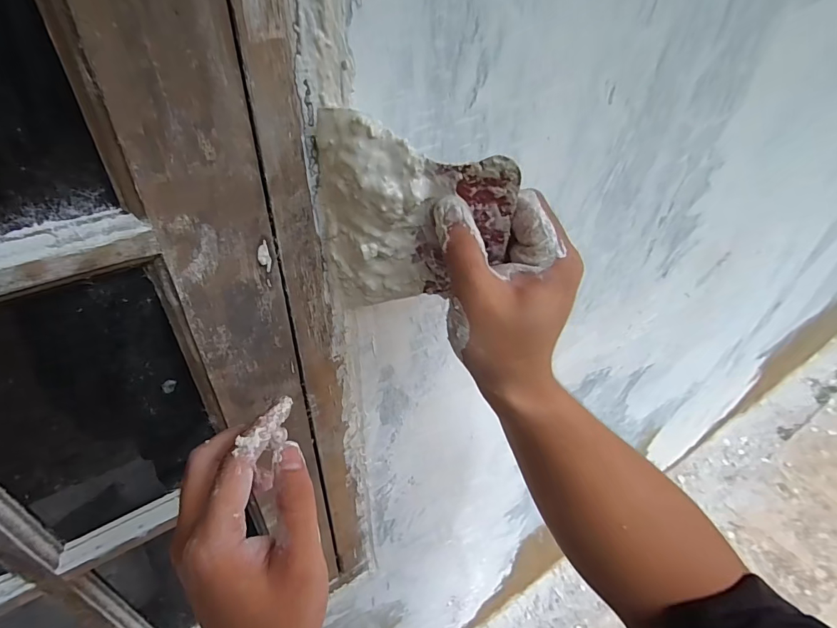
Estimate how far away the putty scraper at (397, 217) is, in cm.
23.0
